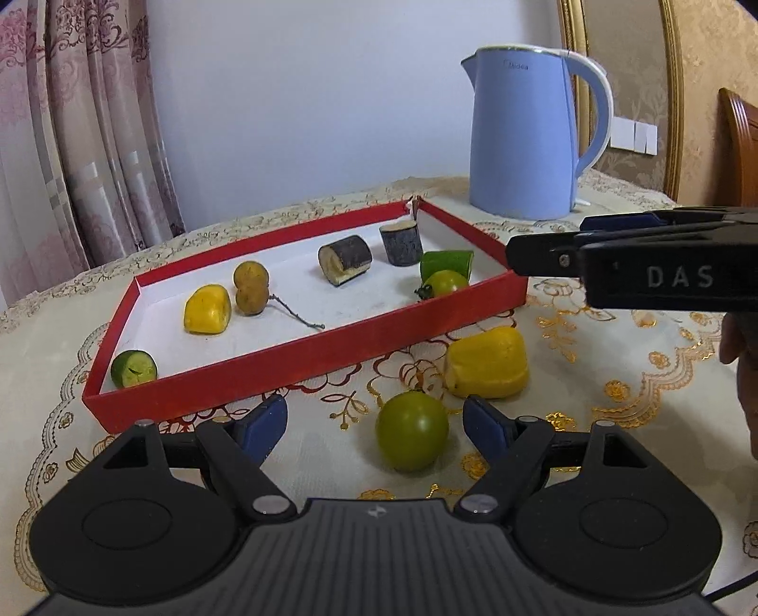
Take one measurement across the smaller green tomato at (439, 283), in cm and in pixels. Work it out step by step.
True span ≈ 3.3 cm
Endpoints: (416, 293), (462, 275)
Apparent span = sqrt((462 - 416)^2 + (293 - 275)^2) = 49 px
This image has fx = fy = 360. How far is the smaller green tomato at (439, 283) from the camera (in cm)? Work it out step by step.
Depth = focal length * true span / apparent span = 360 * 3.3 / 49 = 24.2 cm
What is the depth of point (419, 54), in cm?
82.9
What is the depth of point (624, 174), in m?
0.762
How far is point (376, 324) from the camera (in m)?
0.204
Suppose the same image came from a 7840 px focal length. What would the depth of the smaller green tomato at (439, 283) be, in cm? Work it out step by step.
Depth = focal length * true span / apparent span = 7840 * 3.3 / 49 = 528.0 cm
